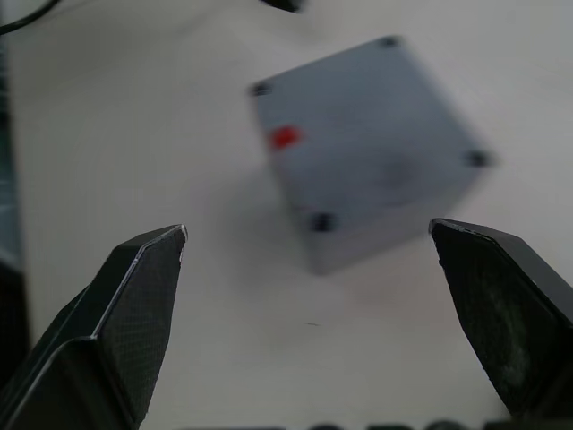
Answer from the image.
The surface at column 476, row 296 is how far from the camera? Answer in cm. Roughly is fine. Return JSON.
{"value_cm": 8}
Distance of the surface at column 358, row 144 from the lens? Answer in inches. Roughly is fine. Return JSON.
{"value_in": 6}
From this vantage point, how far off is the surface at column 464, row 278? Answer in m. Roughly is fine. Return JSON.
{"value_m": 0.08}
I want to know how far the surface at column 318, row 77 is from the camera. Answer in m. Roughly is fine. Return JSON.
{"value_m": 0.16}
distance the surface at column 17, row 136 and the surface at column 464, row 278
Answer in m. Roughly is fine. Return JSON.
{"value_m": 0.29}
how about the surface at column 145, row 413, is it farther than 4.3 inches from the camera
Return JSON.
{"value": false}
